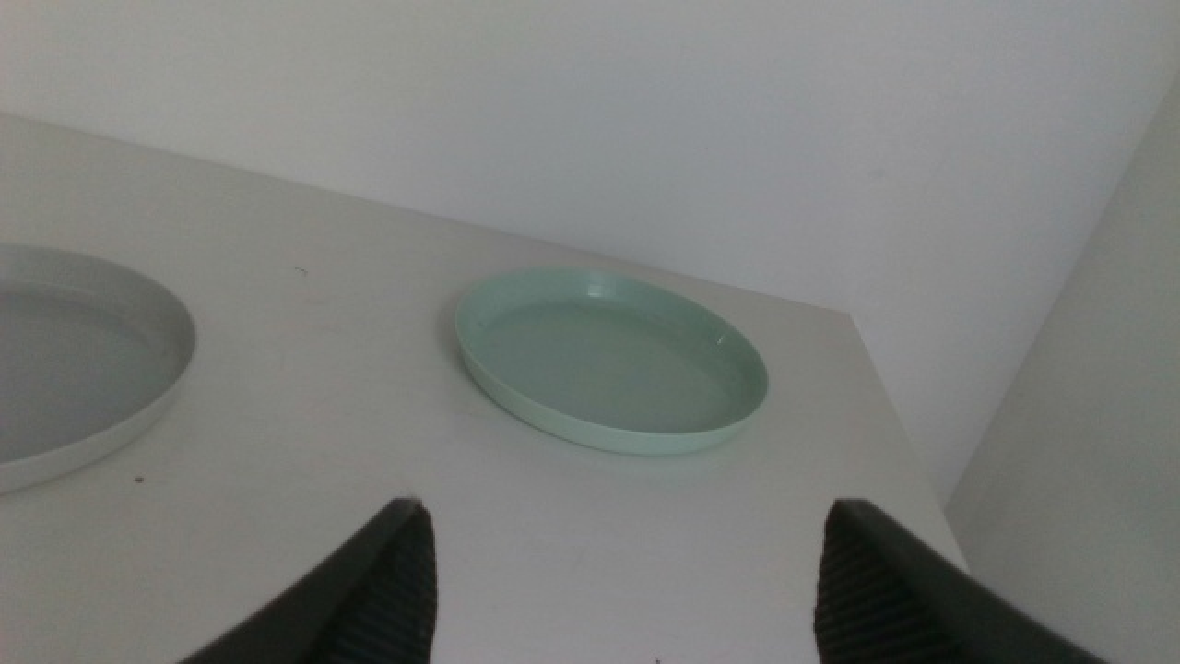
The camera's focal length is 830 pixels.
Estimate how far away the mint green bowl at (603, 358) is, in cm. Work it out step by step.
Actual span ≈ 18.2 cm
Opposite edges: (455, 315), (759, 407)
Span in pixels = √((759 − 455)² + (407 − 315)²) = 318 px
Depth = focal length × actual span ÷ span in pixels = 830 × 18.2 ÷ 318 = 47.5 cm
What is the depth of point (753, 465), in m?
0.44
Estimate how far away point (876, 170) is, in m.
0.61
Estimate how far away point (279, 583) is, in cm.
30.6
